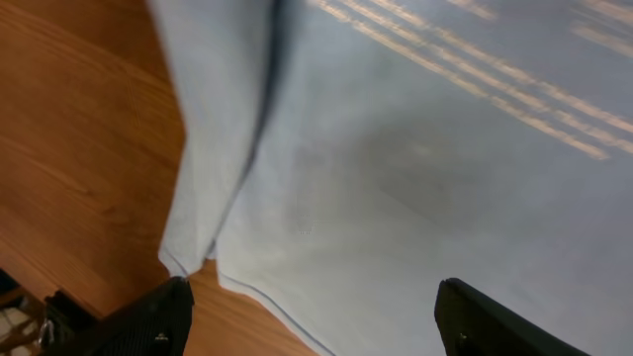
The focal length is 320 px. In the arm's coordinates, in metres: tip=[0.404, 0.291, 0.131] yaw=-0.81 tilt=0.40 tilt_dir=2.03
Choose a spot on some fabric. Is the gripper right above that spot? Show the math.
Fabric: pixel (438, 169)
Going straight down, the gripper lands at: (390, 170)
Offset right in the picture ≈ 0.029 m
Offset up in the picture ≈ 0.004 m
Picture right, in the arm's axes = (cos(yaw), sin(yaw)) = (cos(-0.81), sin(-0.81)) = (0.689, -0.724)
Picture up, in the arm's axes = (-sin(yaw), cos(yaw)) = (0.724, 0.689)
Move = offset right × picture right + offset up × picture up = 0.029 × (0.689, -0.724) + 0.004 × (0.724, 0.689) = (0.023, -0.018) m
New position = tip + move = (0.404, 0.291) + (0.023, -0.018) = (0.427, 0.273) m
Distance to move = √(0.023² + (-0.018)²) = 0.029 m
Lined up (within 0.02 m)? 0.029 ≥ 0.02, so no
